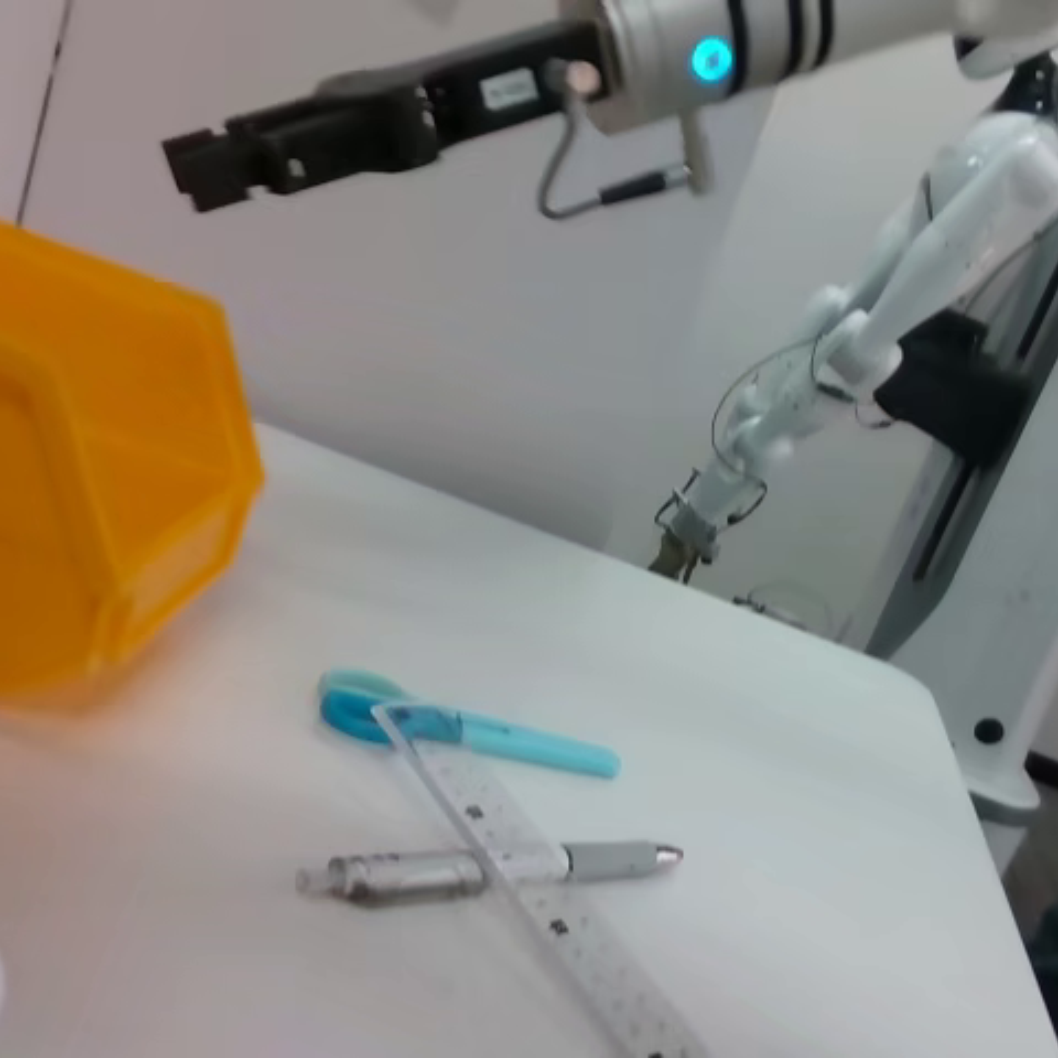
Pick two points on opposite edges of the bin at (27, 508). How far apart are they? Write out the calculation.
Physical size ≈ 16.6 cm
Edges: (68, 247), (68, 710)
Size in the image = 710 − 247 = 463 px
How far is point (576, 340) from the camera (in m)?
0.811
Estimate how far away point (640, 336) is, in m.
0.810
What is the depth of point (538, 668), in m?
0.599
